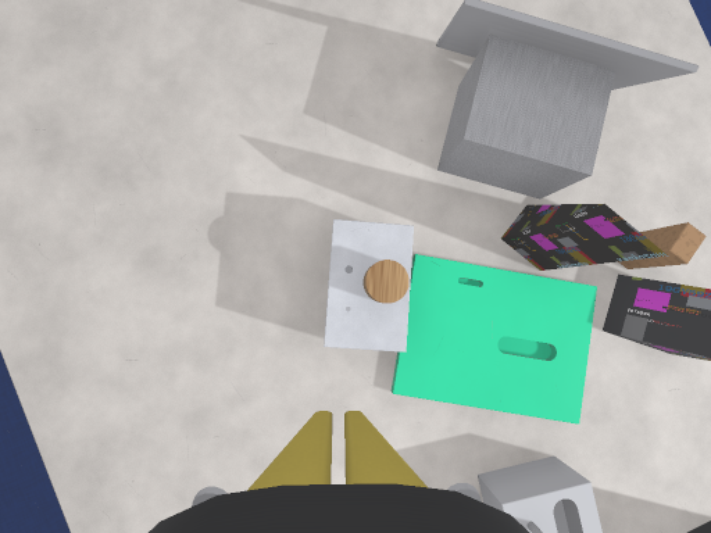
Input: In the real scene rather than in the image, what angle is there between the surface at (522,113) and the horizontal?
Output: 0 deg
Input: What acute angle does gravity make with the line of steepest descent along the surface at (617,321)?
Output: 42 deg
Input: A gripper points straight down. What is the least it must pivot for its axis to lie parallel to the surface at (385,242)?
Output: 90 deg
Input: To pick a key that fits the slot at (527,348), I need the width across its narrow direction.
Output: 0.016 metres
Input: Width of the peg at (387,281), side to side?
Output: 0.033 metres
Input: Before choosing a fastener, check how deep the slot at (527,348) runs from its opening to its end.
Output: 0.010 metres
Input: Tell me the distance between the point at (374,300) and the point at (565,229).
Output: 0.155 metres
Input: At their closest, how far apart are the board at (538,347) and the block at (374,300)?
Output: 0.004 metres
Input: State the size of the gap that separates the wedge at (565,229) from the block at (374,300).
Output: 0.099 metres
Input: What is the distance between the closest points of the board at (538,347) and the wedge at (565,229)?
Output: 0.007 metres
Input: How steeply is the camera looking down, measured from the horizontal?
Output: 85 deg
